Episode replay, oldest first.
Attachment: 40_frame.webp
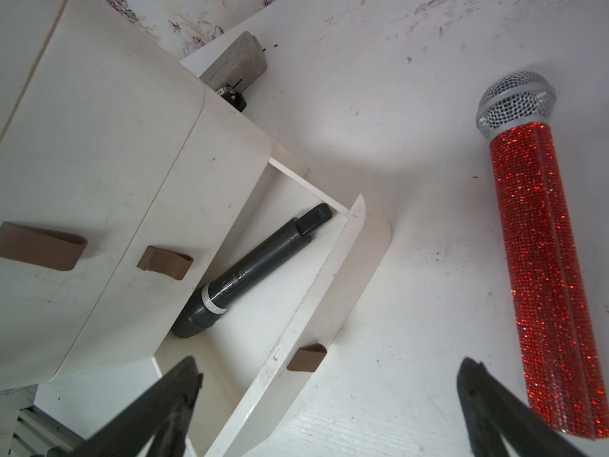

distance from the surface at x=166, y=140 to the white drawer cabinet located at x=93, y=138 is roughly 3.9 centimetres
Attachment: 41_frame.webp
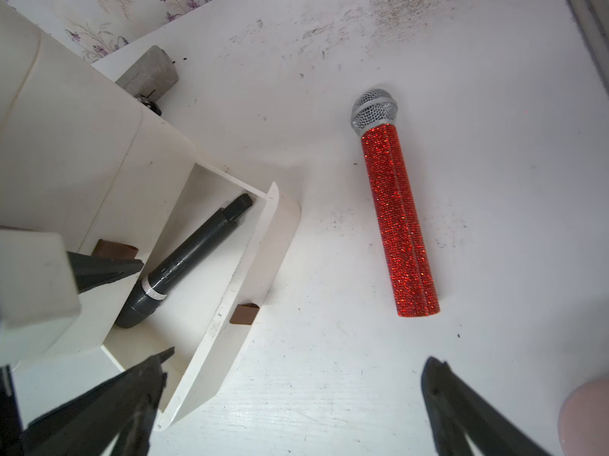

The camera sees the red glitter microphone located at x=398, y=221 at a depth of 26.3 centimetres.
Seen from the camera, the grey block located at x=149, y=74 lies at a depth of 41.9 centimetres.
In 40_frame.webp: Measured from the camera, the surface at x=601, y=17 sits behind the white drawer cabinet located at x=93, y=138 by 2.8 centimetres.
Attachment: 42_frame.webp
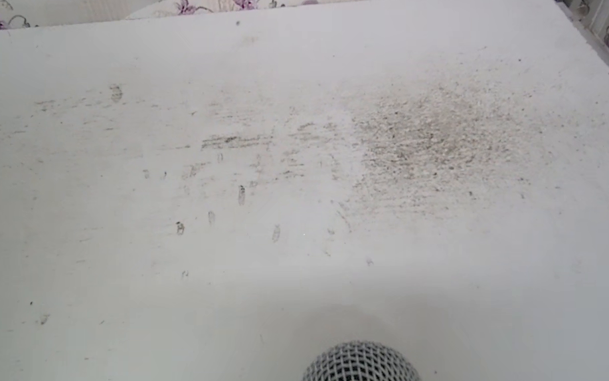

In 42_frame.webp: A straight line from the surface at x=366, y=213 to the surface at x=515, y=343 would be 9.2 centimetres long.
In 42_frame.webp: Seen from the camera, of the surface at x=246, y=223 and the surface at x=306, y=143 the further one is the surface at x=306, y=143.
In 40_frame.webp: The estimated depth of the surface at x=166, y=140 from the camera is 18.9 centimetres.
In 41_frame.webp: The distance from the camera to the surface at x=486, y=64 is 30.5 centimetres.
